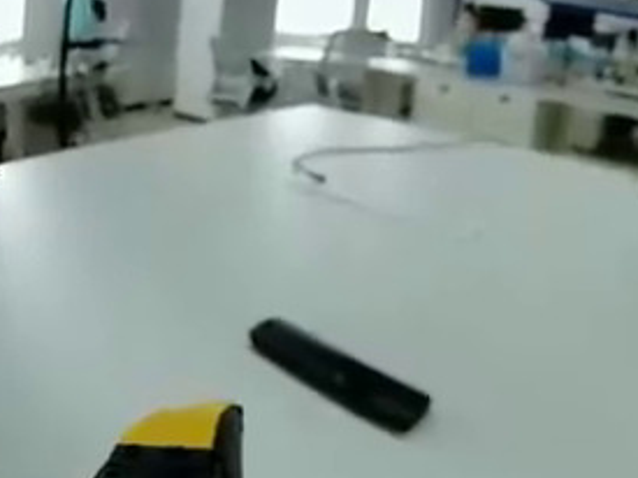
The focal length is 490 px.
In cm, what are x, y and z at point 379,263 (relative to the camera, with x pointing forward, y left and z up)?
(52.7, -6.4, -2.6)

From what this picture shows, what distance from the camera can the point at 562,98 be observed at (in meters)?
2.467

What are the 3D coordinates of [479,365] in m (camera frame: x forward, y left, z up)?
(0.367, -0.122, -0.103)

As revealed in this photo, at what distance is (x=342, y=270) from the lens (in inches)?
20.14

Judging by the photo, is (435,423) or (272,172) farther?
(272,172)

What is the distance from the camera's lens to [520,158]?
0.971 meters

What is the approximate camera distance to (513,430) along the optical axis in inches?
11.70

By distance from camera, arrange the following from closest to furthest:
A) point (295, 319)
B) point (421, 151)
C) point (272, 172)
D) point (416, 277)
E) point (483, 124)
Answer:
point (295, 319) < point (416, 277) < point (272, 172) < point (421, 151) < point (483, 124)

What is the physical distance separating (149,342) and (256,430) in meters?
0.129

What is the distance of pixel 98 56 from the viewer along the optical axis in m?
1.985

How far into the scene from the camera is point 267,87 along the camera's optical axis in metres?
3.268

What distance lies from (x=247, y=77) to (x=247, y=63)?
102 mm

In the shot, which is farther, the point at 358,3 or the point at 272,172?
the point at 358,3

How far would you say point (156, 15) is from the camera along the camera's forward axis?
387.9 centimetres

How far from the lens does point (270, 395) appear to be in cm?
34.0

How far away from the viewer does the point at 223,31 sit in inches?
139.10

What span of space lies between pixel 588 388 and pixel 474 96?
98.73 inches

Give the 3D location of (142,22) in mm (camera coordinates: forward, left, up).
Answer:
(3817, 1653, 1764)

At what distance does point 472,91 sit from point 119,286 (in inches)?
98.80

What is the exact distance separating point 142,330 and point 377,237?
30.5 centimetres

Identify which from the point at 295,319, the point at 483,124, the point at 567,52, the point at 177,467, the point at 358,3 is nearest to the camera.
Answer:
the point at 177,467

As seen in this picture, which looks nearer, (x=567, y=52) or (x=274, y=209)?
(x=274, y=209)

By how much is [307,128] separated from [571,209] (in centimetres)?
63.4
